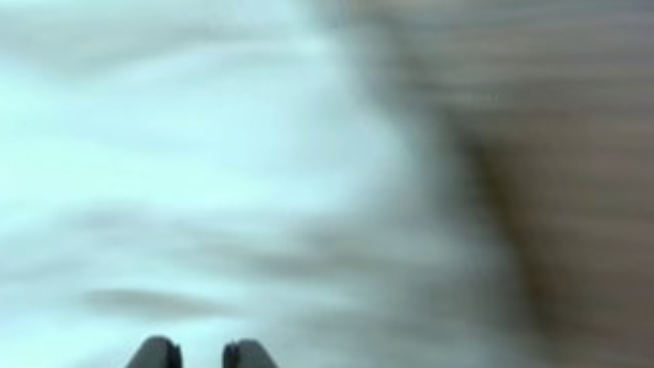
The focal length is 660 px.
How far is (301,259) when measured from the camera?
233mm

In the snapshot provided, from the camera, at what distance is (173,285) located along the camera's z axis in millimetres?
246

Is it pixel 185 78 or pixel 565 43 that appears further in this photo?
pixel 185 78

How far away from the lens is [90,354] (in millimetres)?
261

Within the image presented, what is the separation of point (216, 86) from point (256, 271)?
0.221ft

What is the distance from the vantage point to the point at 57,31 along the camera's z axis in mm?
237

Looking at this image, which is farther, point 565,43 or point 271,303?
point 271,303

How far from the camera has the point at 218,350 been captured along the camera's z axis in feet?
0.809

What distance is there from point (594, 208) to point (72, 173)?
0.180 m

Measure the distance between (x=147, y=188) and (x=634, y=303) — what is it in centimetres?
16.0

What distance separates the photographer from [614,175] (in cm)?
20.7

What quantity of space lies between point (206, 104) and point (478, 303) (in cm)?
11.0

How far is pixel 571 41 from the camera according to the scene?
0.202m

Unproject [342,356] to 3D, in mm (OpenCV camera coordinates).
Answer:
(4, 59, 237)

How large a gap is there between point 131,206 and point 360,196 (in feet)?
0.285

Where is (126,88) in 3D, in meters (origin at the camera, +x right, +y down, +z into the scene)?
(-0.074, -0.035, 0.236)

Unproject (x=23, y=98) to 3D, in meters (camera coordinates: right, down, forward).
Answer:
(-0.122, -0.034, 0.247)

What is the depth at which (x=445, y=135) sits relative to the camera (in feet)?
0.705

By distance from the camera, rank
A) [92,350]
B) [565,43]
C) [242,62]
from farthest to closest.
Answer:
[92,350] → [242,62] → [565,43]

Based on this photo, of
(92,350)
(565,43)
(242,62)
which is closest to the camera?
(565,43)

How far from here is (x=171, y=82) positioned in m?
0.231

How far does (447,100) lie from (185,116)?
0.089 m
